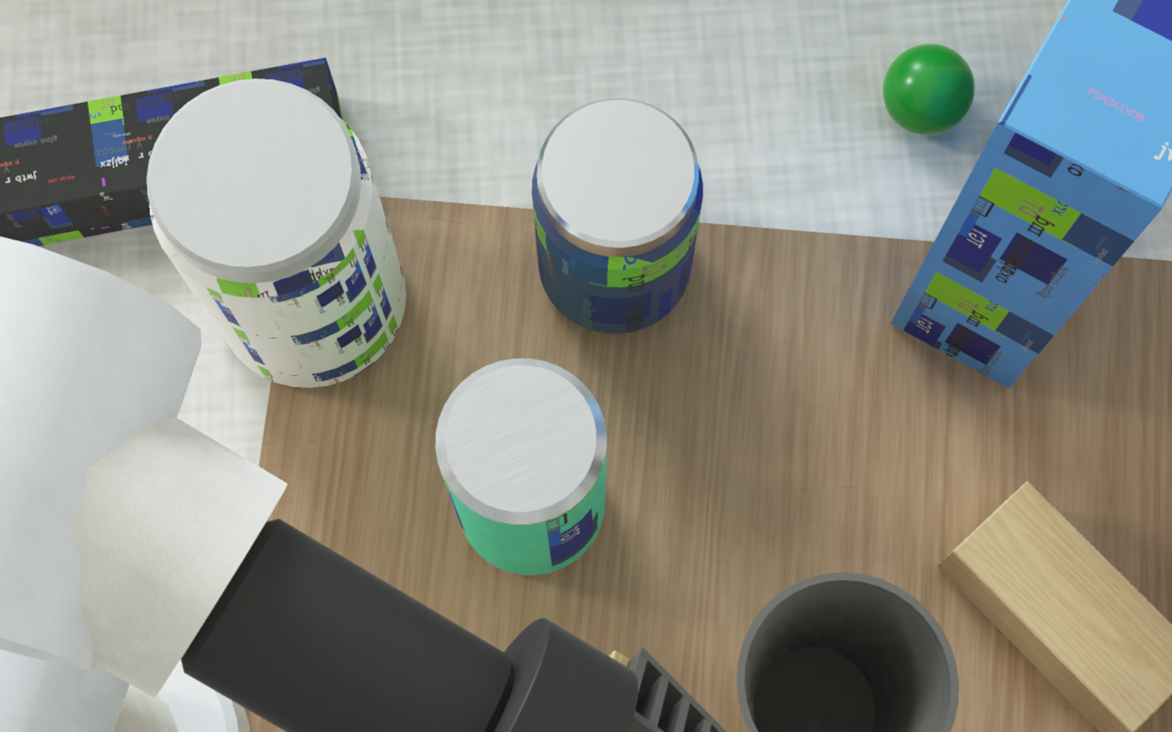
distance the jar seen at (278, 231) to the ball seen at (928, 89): 31.6 centimeters.
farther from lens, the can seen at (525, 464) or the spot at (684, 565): The spot at (684, 565).
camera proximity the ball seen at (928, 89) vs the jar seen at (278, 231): The jar.
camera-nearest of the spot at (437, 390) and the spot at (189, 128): The spot at (189, 128).
